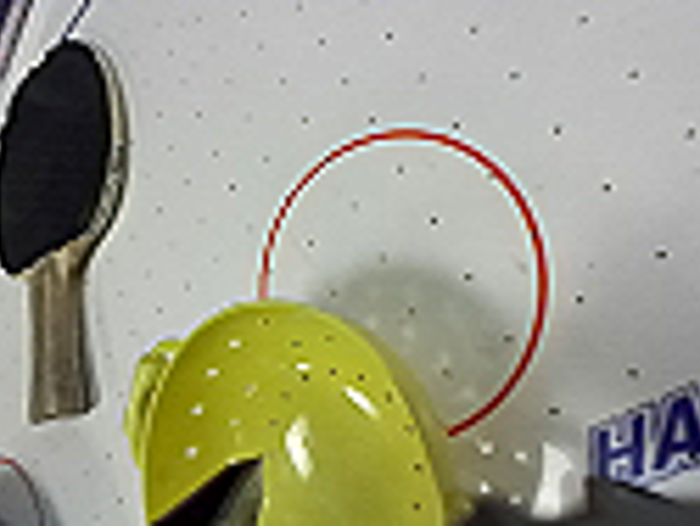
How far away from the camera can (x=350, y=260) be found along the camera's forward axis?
201 millimetres

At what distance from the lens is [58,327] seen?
0.969 ft

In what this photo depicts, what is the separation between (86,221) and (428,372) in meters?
0.22

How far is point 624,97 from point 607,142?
0.01 m

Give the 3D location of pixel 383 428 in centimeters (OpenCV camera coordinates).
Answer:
(1.2, 5.8, 17.7)

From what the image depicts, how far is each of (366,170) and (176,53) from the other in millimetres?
146

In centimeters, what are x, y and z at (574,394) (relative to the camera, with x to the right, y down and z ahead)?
(6.6, 3.9, 15.1)

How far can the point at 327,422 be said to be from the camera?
191 millimetres

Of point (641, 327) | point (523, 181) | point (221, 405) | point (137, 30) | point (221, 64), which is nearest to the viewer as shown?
point (641, 327)

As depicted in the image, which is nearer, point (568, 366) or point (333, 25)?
point (568, 366)

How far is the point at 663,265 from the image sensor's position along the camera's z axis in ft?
0.46

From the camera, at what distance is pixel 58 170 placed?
0.32m

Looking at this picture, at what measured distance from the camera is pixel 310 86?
21.6 cm

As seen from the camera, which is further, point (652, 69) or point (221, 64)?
point (221, 64)

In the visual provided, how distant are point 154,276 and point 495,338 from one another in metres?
0.19

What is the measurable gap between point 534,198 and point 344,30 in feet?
0.34

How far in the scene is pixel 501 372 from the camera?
16.4 centimetres

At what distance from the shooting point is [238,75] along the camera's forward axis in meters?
0.24

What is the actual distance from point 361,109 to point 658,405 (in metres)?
0.14

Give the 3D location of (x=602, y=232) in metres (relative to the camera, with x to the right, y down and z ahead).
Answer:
(0.074, -0.009, 0.150)

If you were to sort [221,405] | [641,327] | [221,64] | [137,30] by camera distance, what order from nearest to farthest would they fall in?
[641,327] → [221,405] → [221,64] → [137,30]

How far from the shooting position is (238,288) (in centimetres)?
23.7

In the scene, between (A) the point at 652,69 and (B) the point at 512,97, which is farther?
(B) the point at 512,97
